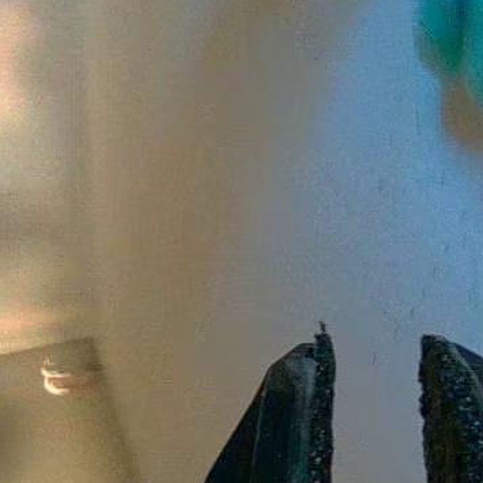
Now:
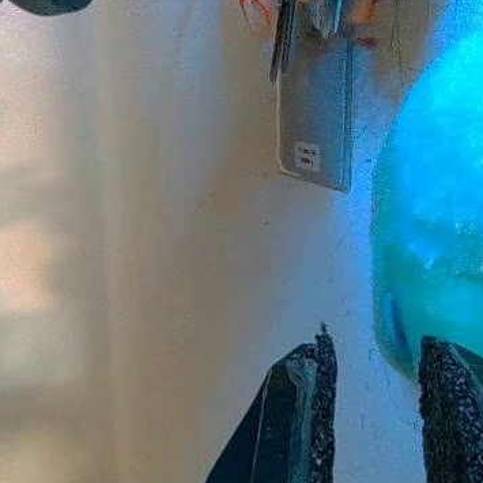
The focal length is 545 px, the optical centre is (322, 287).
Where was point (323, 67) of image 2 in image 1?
out of view
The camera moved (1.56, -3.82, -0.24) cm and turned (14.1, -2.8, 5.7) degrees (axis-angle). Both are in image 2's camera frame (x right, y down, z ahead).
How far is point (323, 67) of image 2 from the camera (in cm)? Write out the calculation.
Match in image 1: out of view, so can't triangulate
Estimated depth ≈ 24.4 cm
